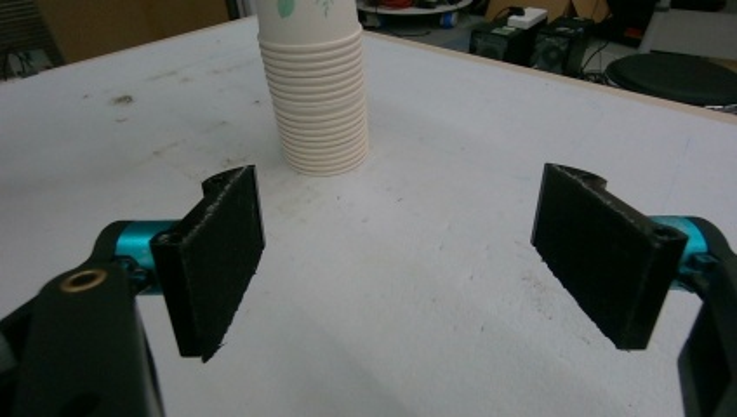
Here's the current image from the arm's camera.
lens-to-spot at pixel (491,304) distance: 20.3 cm
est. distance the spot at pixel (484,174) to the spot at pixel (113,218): 27.5 cm
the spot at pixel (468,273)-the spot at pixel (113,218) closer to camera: the spot at pixel (468,273)
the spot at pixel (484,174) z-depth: 29.3 cm
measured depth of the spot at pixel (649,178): 28.2 cm
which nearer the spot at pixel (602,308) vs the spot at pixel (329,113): the spot at pixel (602,308)
